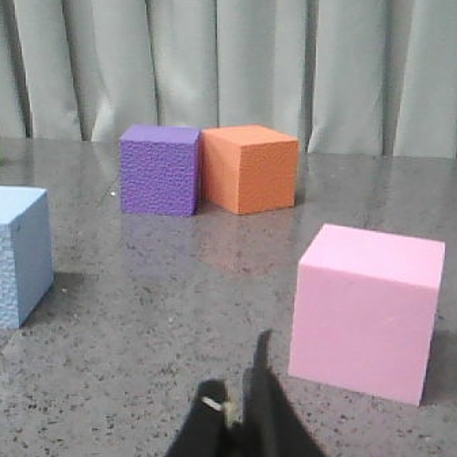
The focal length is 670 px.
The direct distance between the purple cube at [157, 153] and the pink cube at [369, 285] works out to 27.5 cm.
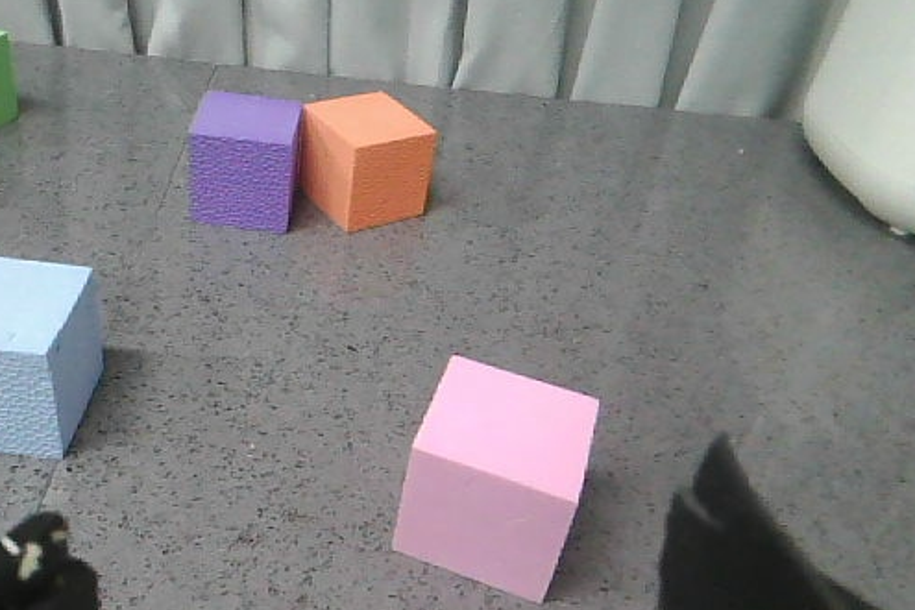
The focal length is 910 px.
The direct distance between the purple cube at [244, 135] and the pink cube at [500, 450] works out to 26.7 cm.
